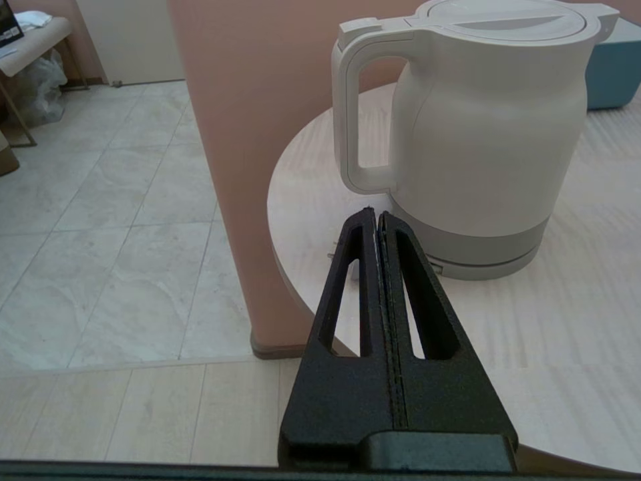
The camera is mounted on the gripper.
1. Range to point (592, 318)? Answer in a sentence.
In this image, the depth of point (592, 318) is roughly 12.5 inches.
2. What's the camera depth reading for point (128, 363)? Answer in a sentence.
The distance between the lens and point (128, 363) is 43.8 inches.
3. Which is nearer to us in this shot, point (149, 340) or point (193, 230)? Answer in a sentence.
In the depth comparison of point (149, 340) and point (193, 230), the closer one is point (149, 340).
